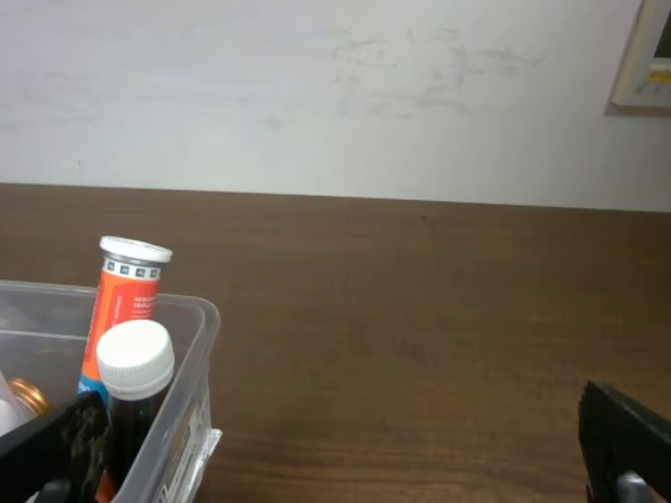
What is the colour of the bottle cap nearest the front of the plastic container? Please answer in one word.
White
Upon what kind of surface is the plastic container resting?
A dark brown wooden surface
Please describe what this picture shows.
The picture shows a clear plastic container holding a tube and a bottle, among other items, on a brown surface against a pale wall, with dark gripper fingers visible at the lower edges.
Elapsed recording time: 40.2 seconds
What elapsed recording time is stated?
40.2 seconds
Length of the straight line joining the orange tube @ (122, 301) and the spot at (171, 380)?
4.6 cm
